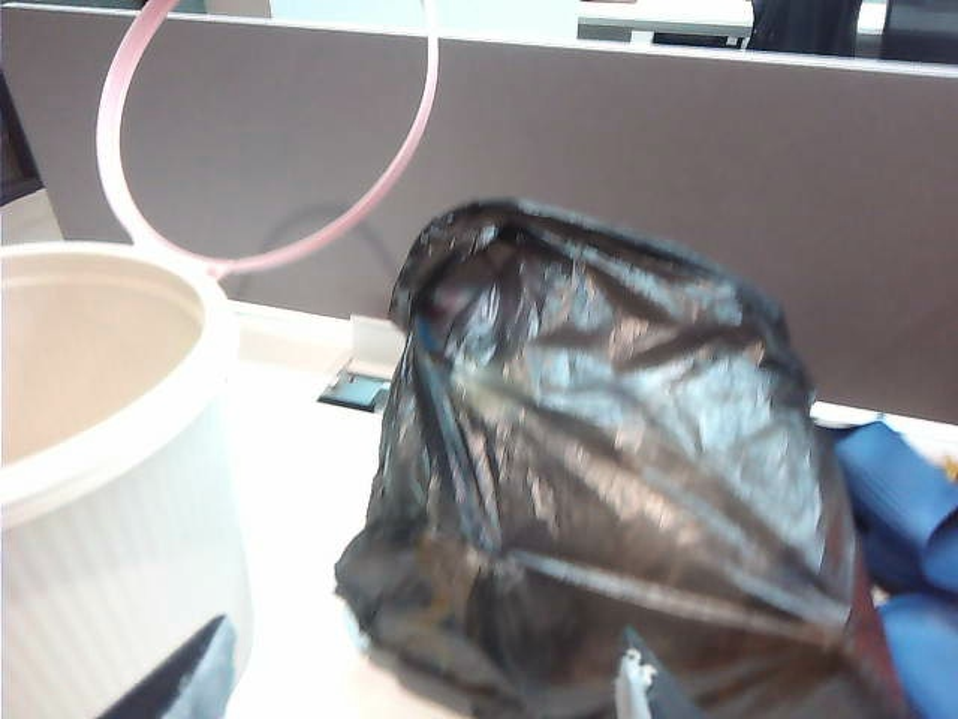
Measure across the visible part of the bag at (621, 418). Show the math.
Actual size ≈ 25.4 cm
Opposite edges: (621, 234), (621, 656)
Size in the image = 656 − 234 = 422 px
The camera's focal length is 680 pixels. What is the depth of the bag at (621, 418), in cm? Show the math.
Depth = focal length × actual size ÷ size in the image = 680 × 25.4 ÷ 422 = 40.9 cm
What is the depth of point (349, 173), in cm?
69.7
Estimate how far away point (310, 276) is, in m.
0.790
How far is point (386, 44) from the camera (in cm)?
61.2
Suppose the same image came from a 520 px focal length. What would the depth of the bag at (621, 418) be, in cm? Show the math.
Depth = focal length × actual size ÷ size in the image = 520 × 25.4 ÷ 422 = 31.3 cm
